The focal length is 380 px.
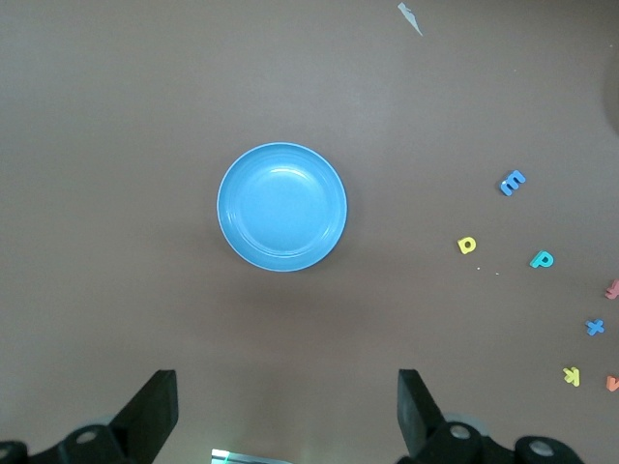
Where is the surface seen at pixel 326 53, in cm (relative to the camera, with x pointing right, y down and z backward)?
(2.0, -26.8, -54.7)

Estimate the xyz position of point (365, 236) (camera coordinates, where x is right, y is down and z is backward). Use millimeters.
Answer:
(84, 0, -601)

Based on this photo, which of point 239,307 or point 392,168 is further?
point 239,307

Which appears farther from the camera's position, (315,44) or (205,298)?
(205,298)

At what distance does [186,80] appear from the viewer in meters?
0.557

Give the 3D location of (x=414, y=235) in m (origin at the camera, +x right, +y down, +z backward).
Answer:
(0.163, -0.001, -0.599)

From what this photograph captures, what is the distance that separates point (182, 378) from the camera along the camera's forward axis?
2.152ft

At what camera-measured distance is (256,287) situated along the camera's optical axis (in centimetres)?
62.0

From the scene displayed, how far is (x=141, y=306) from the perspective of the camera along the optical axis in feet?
2.069

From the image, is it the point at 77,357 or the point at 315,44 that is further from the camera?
the point at 77,357

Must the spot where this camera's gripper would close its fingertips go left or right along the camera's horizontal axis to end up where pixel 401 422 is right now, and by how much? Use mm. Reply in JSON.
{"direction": "right", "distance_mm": 45}

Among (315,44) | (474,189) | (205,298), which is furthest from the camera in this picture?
(205,298)

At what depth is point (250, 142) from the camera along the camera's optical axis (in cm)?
57.4

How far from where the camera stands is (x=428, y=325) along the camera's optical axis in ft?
2.062

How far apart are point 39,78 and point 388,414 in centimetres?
78.6

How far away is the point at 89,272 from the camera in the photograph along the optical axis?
620 millimetres

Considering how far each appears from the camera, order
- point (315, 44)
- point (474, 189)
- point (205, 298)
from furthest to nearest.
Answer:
1. point (205, 298)
2. point (474, 189)
3. point (315, 44)

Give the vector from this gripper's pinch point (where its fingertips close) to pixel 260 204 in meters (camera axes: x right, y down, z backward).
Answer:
(-0.070, -0.112, -0.420)

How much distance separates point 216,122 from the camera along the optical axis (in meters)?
0.569

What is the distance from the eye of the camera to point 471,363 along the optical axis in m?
0.641

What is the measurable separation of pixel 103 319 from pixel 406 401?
25.20 inches

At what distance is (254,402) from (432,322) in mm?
341

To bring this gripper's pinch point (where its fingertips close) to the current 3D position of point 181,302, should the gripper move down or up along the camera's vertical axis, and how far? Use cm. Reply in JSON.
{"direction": "down", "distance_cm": 4.8}

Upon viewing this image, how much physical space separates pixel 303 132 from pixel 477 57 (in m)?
0.277

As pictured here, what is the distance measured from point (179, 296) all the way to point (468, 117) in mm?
540

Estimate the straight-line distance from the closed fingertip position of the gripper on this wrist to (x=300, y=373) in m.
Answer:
0.517

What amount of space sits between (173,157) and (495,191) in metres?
0.505
